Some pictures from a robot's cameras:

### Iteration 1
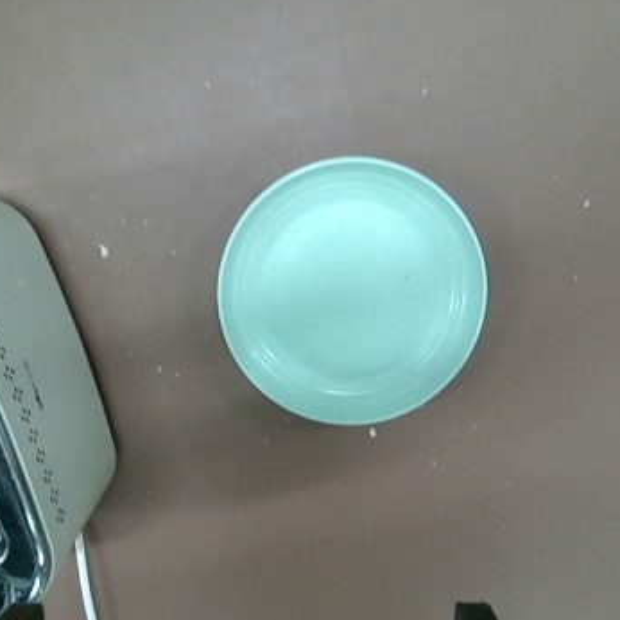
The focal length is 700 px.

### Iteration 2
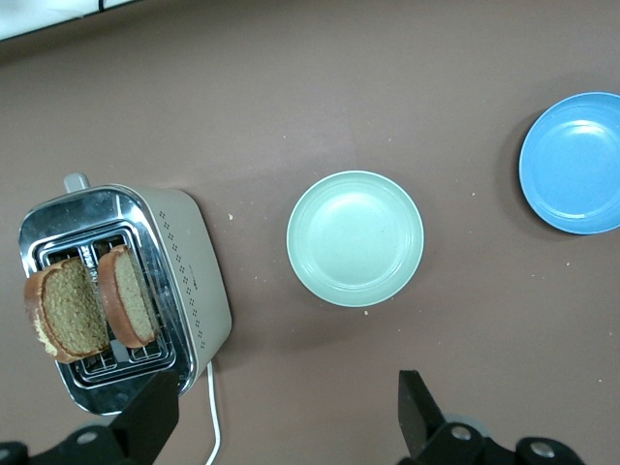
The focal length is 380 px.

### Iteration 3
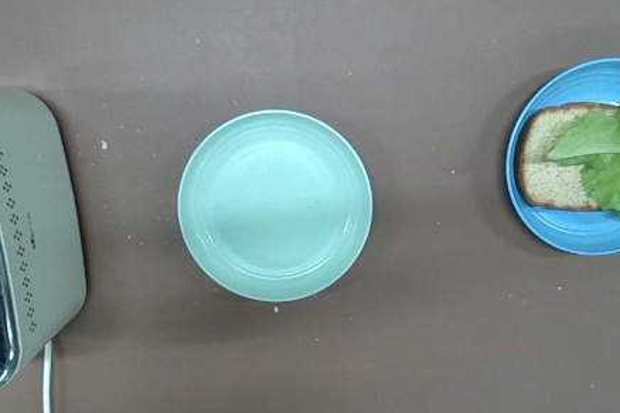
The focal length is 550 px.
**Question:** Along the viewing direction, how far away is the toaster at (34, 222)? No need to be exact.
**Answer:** Looks like 47 centimetres.


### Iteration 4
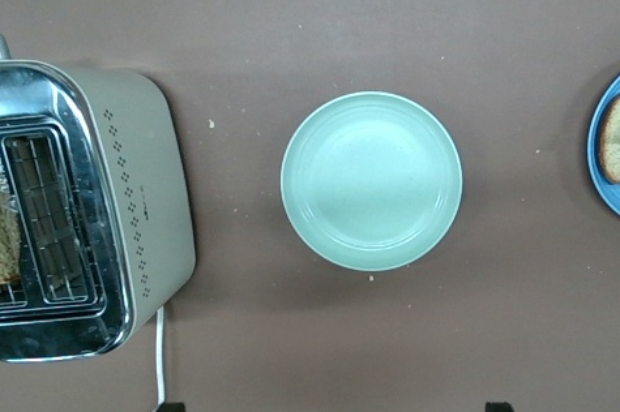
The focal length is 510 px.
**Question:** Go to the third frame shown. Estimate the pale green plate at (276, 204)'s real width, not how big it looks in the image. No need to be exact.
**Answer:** Something like 20 centimetres.

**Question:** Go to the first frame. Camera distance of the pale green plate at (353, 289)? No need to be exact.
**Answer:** That's 53 centimetres.


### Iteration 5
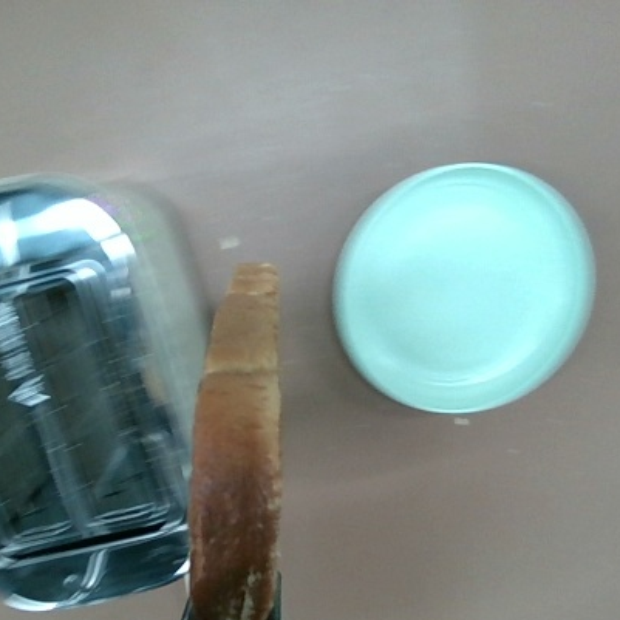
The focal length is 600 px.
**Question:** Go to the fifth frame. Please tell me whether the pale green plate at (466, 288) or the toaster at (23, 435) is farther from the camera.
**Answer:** The more distant is the pale green plate.

